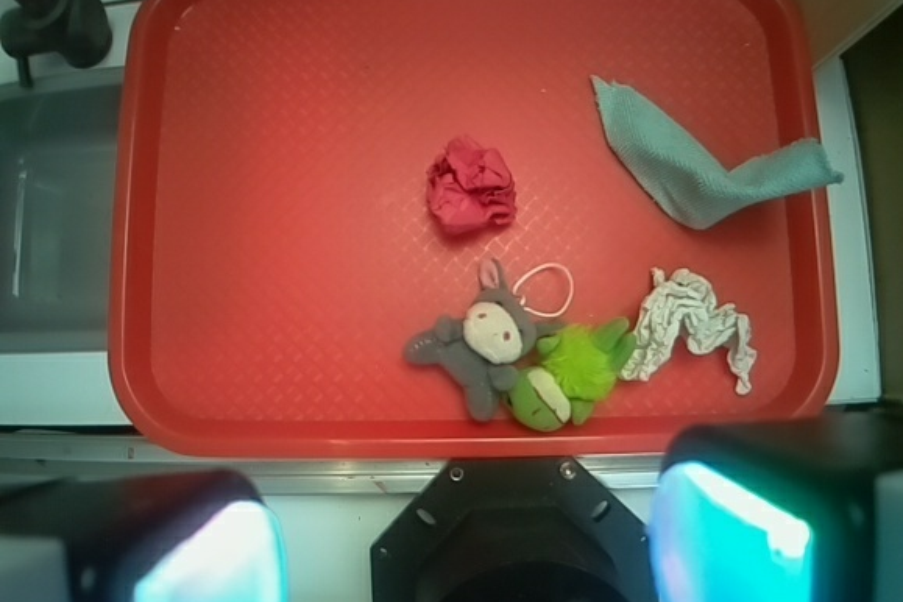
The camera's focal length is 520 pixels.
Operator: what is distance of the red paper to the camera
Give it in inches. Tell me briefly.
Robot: The camera is 10.3 in from the red paper.
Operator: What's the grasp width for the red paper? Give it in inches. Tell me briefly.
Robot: Best guess: 1.8 in.
